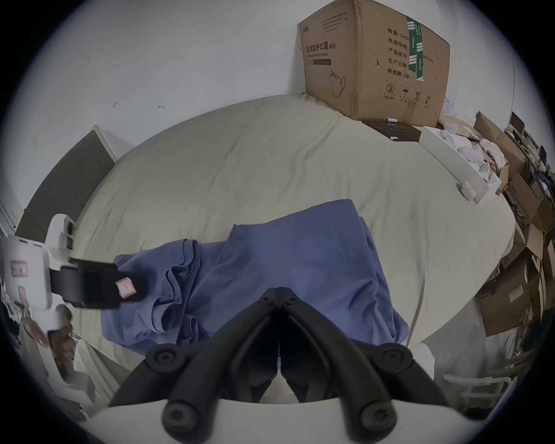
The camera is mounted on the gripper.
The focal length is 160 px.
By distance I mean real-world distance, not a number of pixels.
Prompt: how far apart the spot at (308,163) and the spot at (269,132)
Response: 8.0 inches.

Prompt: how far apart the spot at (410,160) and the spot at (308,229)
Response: 14.1 inches.

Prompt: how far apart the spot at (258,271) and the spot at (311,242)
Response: 2.6 inches.

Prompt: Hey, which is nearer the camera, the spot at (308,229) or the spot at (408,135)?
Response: The spot at (308,229).

